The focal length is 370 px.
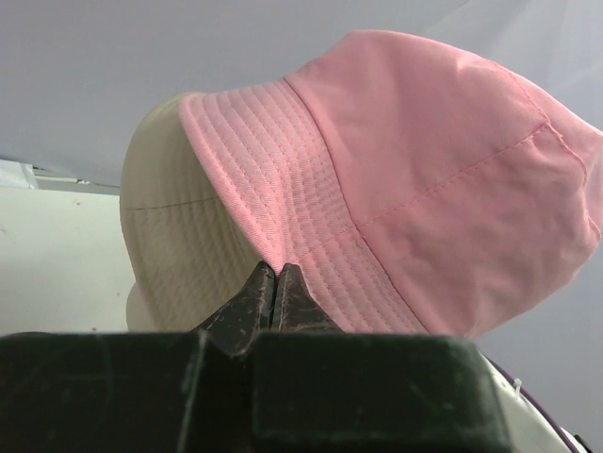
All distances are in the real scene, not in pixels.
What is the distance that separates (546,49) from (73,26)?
2.596 feet

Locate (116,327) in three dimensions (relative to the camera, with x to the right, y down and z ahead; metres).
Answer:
(-0.248, 0.136, 0.512)

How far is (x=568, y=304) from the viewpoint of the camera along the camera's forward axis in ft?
2.257

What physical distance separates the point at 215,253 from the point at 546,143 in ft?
0.612

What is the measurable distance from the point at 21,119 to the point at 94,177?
0.192 m

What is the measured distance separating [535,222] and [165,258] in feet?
0.654

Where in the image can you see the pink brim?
(284, 180)

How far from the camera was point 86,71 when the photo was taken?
1.499 ft

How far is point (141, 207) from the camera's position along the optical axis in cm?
19.0

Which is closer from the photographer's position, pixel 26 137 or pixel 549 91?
pixel 26 137

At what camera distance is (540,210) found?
0.200 m

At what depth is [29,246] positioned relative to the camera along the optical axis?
18.41 inches

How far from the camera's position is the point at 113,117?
0.558 metres

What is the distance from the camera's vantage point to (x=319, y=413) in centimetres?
3.0

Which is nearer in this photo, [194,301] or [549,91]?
[194,301]

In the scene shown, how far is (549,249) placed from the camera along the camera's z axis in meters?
0.204

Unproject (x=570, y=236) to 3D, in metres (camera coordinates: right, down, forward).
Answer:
(0.152, 0.003, 0.201)

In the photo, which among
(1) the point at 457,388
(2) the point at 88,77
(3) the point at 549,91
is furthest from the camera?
(3) the point at 549,91

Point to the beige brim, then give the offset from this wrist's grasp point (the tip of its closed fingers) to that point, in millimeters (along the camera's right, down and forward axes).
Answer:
[180, 237], offset (-53, -13, 40)
